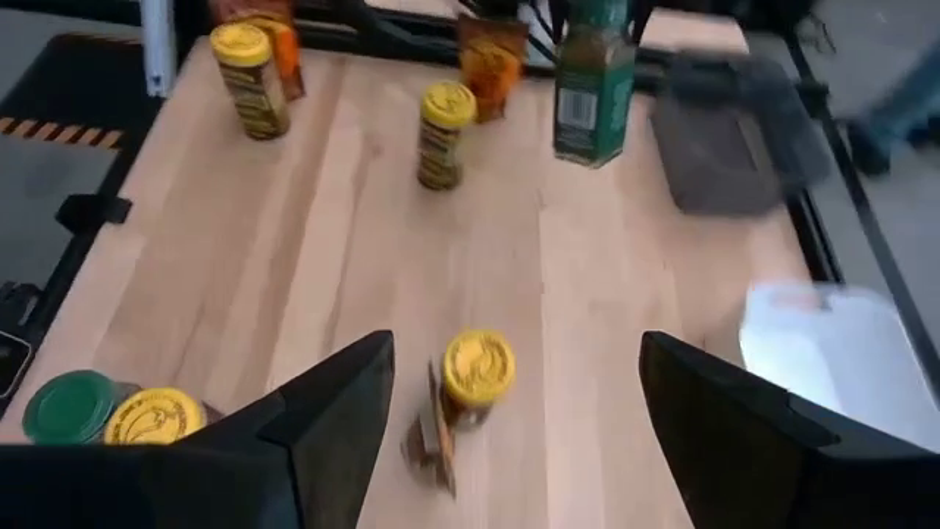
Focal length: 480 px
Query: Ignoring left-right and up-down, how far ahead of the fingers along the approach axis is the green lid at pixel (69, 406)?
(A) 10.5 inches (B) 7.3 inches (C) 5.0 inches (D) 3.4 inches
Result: (C)
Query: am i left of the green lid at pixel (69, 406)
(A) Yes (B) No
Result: (B)
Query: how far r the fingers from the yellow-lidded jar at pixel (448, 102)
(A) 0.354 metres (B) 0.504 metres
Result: (A)
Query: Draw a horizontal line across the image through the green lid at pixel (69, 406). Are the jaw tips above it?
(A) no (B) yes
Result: (B)
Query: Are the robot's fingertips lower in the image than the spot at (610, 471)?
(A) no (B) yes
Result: (A)
